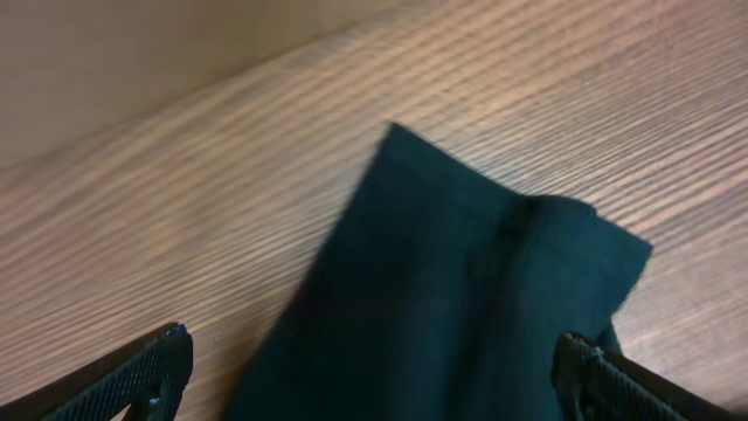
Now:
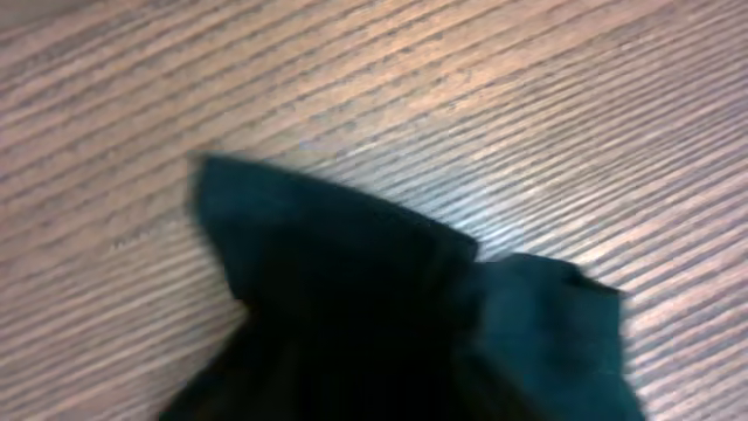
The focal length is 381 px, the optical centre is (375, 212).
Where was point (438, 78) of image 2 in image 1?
[466, 108]
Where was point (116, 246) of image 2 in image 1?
[280, 212]
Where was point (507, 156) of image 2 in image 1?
[509, 155]
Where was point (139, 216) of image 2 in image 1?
[292, 195]
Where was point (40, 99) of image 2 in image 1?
[228, 128]
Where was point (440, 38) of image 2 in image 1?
[466, 82]
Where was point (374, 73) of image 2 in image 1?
[426, 105]
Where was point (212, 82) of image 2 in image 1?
[327, 114]
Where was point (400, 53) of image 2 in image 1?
[441, 92]
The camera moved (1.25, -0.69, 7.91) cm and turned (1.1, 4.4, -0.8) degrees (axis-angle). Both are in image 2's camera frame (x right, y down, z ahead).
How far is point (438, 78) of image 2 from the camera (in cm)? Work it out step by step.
Match in image 1: (466, 108)
Lens distortion: small
Without the rotation = (466, 108) rotated by (-1.1, -4.4, 0.8) degrees = (437, 118)
Parallax in y = 118 - 78 = 40 px
Pixels from centre = 118 - 212 = -94 px
Depth = (focal length * move down - pixels from centre * move ahead) / parallax = (381 * (-0.69) - (-94) * 7.91) / 40 = (-262.89 - (-743.54)) / 40 = 480.65 / 40 = 12.0 cm
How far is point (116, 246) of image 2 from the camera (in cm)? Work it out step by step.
Match in image 1: (280, 212)
Lens distortion: small
Without the rotation = (280, 212) rotated by (-1.1, -4.4, 0.8) degrees = (248, 218)
Parallax in x = 248 - 116 = 132 px
Pixels from centre = 248 - 375 = -127 px
Depth = (focal length * move right - pixels from centre * move ahead) / parallax = (381 * 1.25 - (-127) * 7.91) / 132 = (476.25 - (-1004.57)) / 132 = 1480.82 / 132 = 11.2 cm
